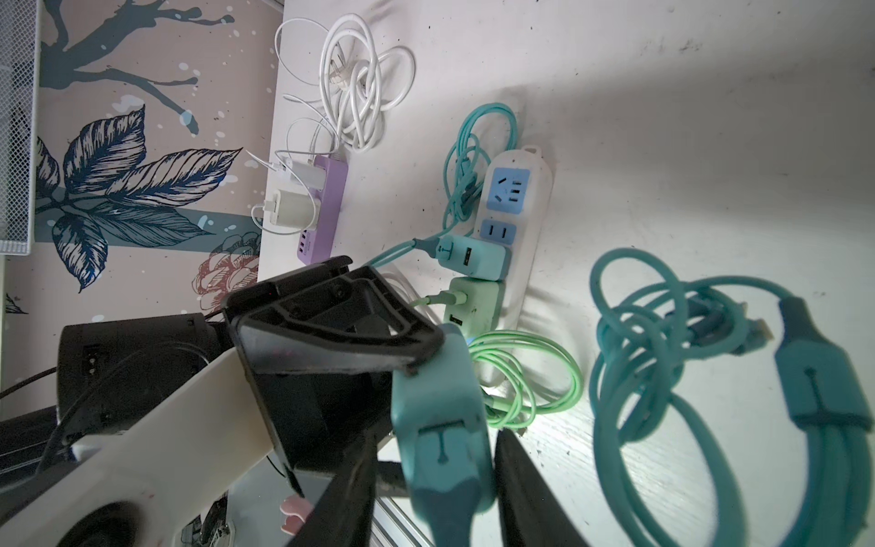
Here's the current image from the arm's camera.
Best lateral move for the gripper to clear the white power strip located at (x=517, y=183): left.
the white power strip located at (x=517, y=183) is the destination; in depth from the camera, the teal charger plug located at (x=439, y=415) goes farther
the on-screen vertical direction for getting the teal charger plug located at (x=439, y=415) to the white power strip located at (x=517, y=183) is up
